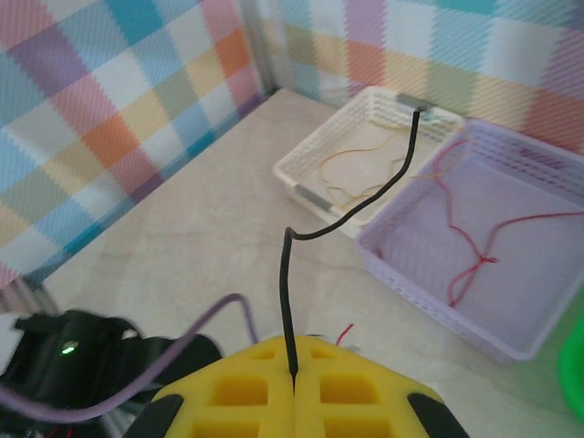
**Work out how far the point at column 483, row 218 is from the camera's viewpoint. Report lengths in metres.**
The depth is 0.595 metres.

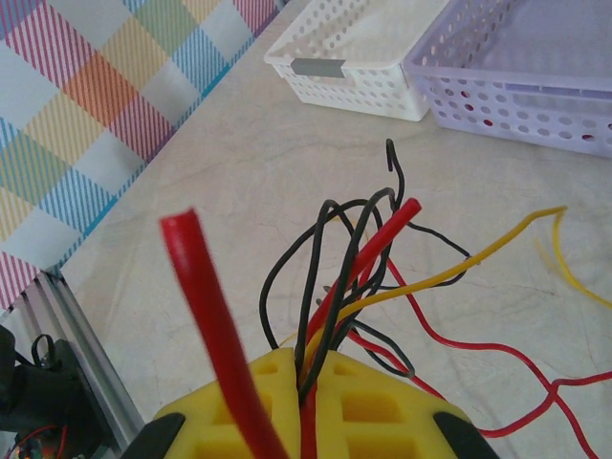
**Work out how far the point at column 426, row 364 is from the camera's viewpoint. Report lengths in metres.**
The depth is 0.264 metres.

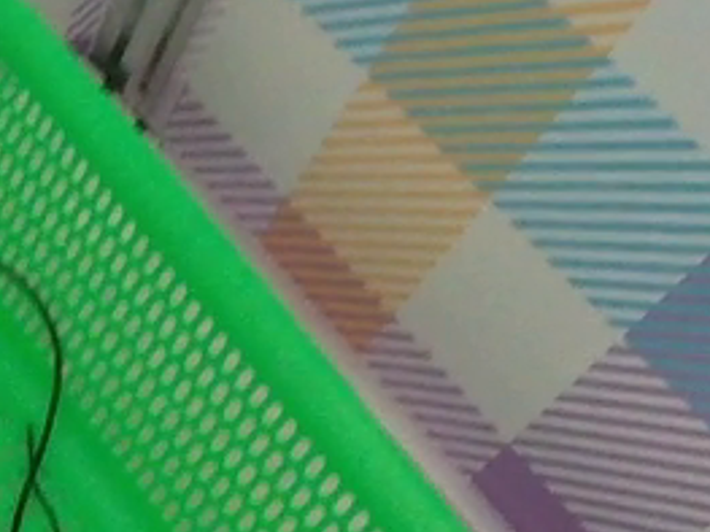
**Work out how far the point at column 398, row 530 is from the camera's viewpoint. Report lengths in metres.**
The depth is 0.316 metres.

